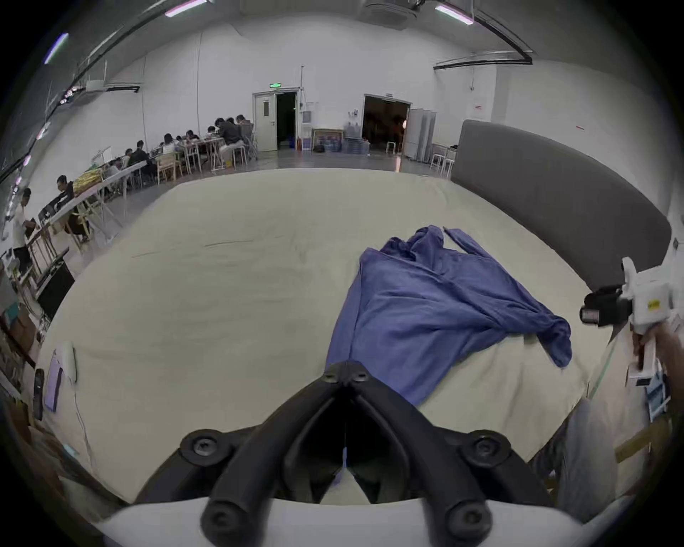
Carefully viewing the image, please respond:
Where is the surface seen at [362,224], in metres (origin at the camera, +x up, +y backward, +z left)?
(0.140, -0.560, -0.056)

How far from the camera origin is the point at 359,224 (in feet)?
1.848

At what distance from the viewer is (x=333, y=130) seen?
5185 mm

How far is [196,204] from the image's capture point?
26.74 inches

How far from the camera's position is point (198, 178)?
3200mm

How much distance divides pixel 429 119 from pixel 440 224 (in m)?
6.549

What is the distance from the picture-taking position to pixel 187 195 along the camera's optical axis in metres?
0.788

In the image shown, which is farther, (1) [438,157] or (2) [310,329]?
(1) [438,157]

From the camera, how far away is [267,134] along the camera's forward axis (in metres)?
5.306

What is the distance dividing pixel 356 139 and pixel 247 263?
639.8cm

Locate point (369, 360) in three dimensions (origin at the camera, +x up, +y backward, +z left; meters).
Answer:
(-0.087, -0.191, -0.027)

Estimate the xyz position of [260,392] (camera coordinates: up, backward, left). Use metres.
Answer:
(-0.146, -0.209, 0.101)

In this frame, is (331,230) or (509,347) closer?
(509,347)

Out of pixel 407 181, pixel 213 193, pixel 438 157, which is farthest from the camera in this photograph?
pixel 438 157

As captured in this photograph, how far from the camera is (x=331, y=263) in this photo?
0.415m

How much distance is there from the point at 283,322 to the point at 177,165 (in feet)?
18.610

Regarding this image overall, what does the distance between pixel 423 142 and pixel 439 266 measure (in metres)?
6.748

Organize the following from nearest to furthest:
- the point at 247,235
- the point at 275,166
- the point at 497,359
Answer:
the point at 497,359, the point at 247,235, the point at 275,166

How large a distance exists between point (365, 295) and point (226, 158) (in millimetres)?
4723

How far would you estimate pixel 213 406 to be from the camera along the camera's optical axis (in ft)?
0.599

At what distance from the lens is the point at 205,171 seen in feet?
12.194

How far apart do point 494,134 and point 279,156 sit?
5.304m
